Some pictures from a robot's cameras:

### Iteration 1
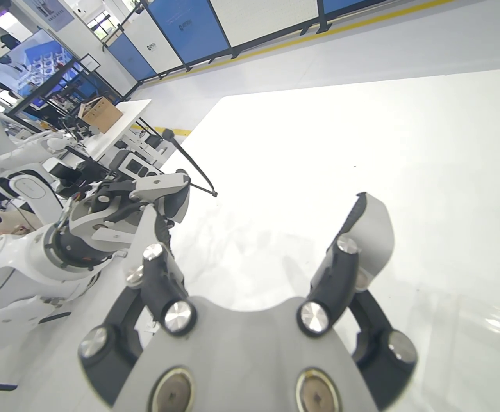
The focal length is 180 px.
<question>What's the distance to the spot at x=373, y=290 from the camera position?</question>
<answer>Approximately 20.9 cm.</answer>
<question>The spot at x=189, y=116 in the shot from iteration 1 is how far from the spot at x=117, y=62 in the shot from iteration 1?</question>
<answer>Approximately 310.9 cm.</answer>

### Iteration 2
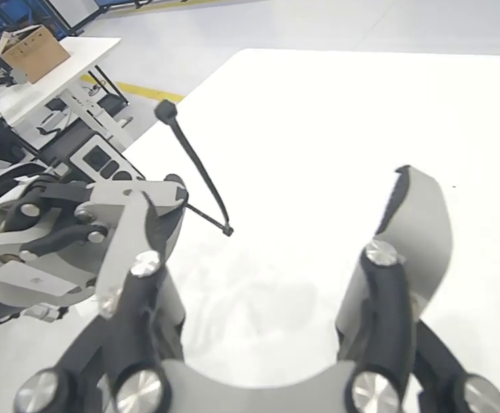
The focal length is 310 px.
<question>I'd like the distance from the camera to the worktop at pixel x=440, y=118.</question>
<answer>Approximately 33.1 cm.</answer>
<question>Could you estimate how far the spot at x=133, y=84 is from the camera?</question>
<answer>Approximately 266.8 cm.</answer>
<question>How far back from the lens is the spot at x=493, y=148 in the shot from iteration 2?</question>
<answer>Approximately 28.2 cm.</answer>
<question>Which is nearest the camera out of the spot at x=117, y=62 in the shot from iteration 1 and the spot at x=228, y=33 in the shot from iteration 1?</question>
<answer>The spot at x=228, y=33 in the shot from iteration 1.</answer>
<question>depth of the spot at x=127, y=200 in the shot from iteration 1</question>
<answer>Approximately 17.3 cm.</answer>
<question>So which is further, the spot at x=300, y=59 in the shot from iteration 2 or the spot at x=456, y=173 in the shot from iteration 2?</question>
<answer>The spot at x=300, y=59 in the shot from iteration 2.</answer>
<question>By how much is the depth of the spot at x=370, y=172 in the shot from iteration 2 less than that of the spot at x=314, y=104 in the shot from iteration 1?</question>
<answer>6.8 cm.</answer>
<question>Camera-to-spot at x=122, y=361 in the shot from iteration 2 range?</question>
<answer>Approximately 7.2 cm.</answer>
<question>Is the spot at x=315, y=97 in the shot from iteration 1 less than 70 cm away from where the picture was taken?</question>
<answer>Yes.</answer>
